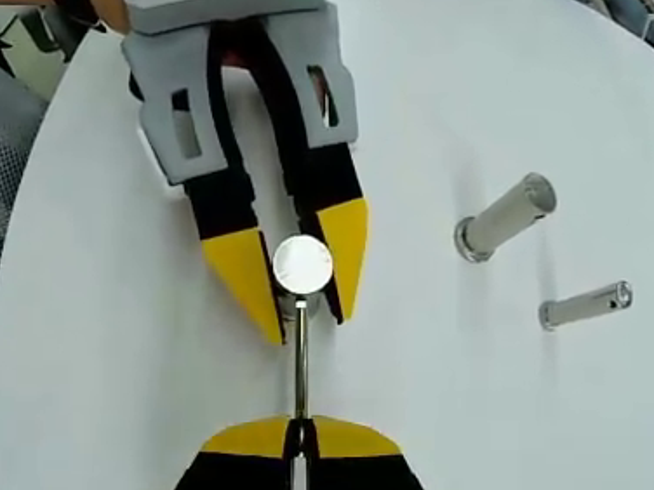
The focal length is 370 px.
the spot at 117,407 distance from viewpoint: 15 cm
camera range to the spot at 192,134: 12 cm
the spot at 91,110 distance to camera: 20 cm
